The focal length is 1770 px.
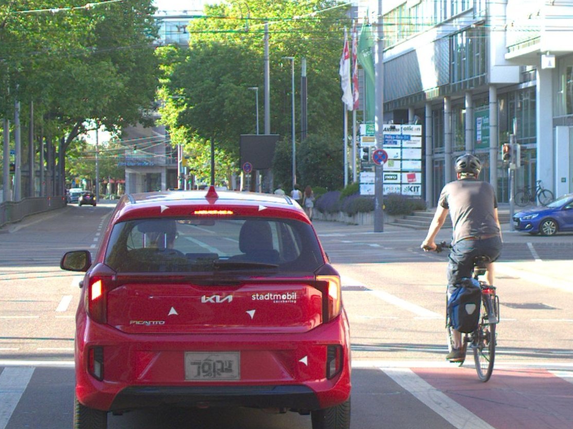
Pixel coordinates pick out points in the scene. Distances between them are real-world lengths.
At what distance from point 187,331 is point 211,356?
19 cm

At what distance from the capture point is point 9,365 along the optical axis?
1475cm

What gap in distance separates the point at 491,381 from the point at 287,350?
4489mm

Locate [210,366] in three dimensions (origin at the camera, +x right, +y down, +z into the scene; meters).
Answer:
(-0.42, 0.85, 9.89)

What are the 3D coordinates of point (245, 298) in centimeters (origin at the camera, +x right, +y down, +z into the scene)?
(-23, 47, 992)

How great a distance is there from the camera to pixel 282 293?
996 centimetres

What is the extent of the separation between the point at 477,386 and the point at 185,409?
14.8ft

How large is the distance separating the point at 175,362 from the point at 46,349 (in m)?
6.48

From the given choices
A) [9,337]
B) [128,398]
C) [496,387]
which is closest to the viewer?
[128,398]

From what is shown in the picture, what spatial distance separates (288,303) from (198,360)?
0.60 metres

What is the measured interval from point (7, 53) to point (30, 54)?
4.57 ft

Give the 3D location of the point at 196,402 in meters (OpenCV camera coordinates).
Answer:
(-0.52, 1.08, 10.20)

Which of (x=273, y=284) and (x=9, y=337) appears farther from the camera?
(x=9, y=337)

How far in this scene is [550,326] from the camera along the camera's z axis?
64.9 ft

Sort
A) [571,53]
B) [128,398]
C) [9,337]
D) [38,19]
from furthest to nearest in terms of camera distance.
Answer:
[571,53] > [38,19] > [9,337] > [128,398]

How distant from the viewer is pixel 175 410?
32.5 feet

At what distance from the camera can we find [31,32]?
7158 cm

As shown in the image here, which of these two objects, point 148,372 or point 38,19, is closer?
point 148,372

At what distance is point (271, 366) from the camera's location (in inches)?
390

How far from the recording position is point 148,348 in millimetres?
9900

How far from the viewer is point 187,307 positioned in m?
9.88

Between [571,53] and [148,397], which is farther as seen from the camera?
[571,53]

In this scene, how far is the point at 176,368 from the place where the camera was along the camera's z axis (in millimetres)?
9861
